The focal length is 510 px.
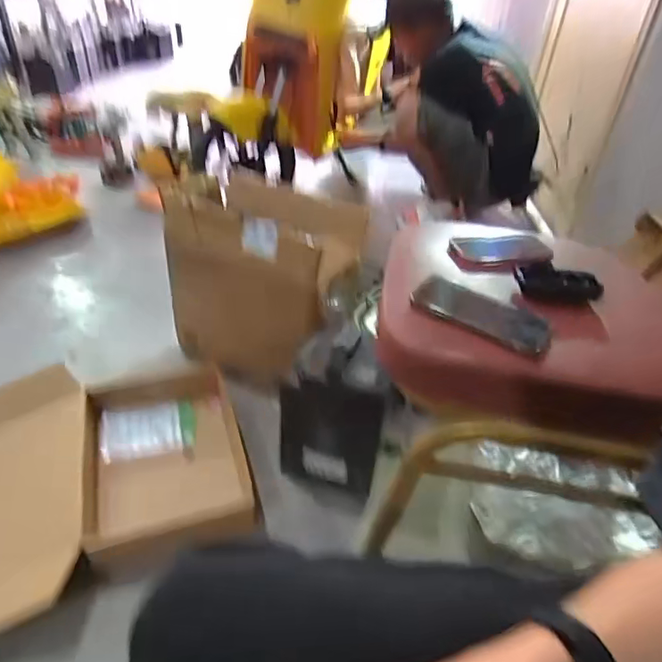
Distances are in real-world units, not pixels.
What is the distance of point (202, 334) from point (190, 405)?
154 mm

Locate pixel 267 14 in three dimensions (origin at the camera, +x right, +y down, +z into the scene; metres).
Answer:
(-0.186, -0.921, 1.487)

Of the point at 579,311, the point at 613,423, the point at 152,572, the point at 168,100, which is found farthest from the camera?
the point at 168,100

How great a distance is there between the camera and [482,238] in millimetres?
816

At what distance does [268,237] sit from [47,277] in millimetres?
876

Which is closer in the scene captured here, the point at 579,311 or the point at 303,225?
the point at 579,311

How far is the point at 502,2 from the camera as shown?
7.662 feet

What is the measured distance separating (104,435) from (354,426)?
0.506 metres

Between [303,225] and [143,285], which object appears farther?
[143,285]

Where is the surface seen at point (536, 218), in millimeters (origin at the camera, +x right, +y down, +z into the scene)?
(780, -428, 1936)

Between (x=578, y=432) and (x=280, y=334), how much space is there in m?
0.678

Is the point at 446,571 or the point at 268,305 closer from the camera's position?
the point at 446,571

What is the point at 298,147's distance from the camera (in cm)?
208.5

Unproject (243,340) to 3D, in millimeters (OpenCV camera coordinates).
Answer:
(-192, 20, 1115)

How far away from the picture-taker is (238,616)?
0.327m

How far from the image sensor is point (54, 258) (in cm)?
159.7

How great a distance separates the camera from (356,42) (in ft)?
7.000

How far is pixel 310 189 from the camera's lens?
231.2cm

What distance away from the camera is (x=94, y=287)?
145.0 centimetres

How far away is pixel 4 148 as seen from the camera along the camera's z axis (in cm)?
241.9

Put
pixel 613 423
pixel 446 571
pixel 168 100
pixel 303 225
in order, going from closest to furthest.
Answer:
pixel 446 571, pixel 613 423, pixel 303 225, pixel 168 100

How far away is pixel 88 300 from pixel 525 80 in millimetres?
1663

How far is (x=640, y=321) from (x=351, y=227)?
685 mm
